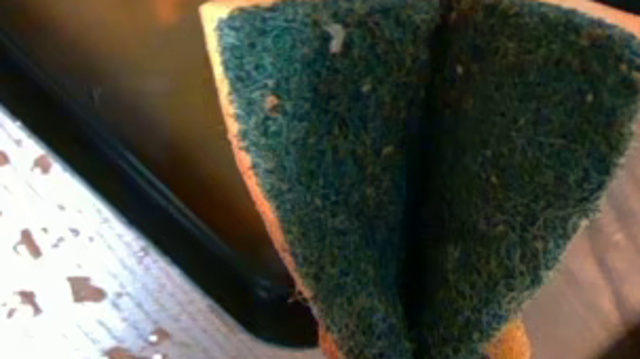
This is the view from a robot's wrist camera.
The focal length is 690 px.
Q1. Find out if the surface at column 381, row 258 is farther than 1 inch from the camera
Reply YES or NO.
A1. YES

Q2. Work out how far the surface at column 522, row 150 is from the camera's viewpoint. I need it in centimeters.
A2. 7.2 centimeters

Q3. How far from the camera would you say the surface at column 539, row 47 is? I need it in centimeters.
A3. 7.2 centimeters

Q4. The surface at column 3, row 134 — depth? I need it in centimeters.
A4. 22.8 centimeters

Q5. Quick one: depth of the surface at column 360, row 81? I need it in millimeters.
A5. 75 millimeters

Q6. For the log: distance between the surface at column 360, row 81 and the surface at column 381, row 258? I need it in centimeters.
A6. 2.0 centimeters

